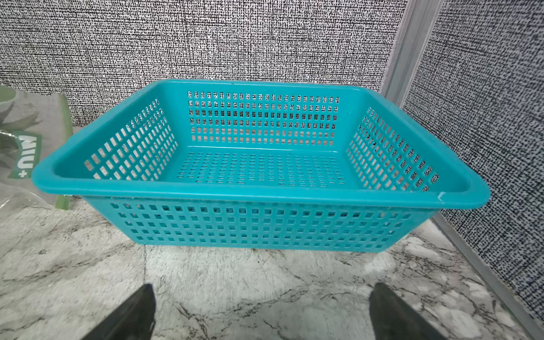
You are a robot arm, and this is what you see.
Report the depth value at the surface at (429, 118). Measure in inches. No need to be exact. 16in or so.
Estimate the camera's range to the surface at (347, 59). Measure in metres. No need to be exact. It's 0.45m away.
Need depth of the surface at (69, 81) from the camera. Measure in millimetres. I'd say 436mm.
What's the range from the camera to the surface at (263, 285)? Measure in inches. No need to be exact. Somewhere near 8in.
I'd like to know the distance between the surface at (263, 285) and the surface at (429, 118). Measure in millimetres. Roughly 390mm in a straight line.
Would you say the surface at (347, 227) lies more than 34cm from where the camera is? No.
